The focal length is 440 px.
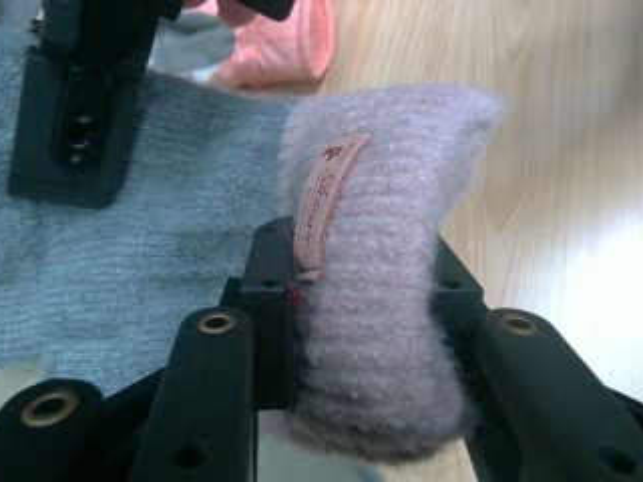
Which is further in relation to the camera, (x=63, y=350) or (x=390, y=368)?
(x=63, y=350)

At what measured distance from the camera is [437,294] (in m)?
0.08

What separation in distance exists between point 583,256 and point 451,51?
0.551 ft

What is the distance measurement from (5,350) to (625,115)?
32.8 cm

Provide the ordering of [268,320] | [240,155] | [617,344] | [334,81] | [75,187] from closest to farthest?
[268,320]
[75,187]
[240,155]
[617,344]
[334,81]

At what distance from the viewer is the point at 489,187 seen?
0.889 feet

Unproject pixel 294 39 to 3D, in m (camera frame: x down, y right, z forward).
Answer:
(-0.139, -0.019, 0.297)

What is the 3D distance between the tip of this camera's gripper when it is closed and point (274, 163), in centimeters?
3.4

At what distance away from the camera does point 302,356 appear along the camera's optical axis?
0.08 meters

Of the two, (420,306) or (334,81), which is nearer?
(420,306)

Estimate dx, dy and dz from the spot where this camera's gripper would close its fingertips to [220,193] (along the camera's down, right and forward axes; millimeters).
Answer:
(-19, -32, 3)

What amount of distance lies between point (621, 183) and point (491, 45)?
5.08 inches

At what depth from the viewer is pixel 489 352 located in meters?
0.07

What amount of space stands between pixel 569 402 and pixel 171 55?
35.4cm

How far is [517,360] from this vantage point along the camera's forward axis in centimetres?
6.5

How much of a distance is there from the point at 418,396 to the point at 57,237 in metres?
0.10

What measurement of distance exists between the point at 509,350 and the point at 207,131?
0.10m

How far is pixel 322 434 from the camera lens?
0.08m

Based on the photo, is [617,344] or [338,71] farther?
[338,71]

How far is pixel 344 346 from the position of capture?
79 mm

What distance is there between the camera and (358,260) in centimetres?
8.4

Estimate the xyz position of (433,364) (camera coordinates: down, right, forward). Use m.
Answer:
(0.021, 0.019, 0.076)

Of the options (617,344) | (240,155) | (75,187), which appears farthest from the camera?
(617,344)

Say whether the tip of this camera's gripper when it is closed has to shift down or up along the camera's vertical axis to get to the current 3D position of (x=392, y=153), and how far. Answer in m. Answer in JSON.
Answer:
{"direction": "up", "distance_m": 0.025}

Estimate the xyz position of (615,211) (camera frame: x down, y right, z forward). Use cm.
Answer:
(-1.6, 16.4, 24.9)

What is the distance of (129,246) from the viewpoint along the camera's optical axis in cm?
11.1

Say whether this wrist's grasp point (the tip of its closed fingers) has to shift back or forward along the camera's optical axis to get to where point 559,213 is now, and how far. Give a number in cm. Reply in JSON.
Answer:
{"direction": "forward", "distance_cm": 14.3}
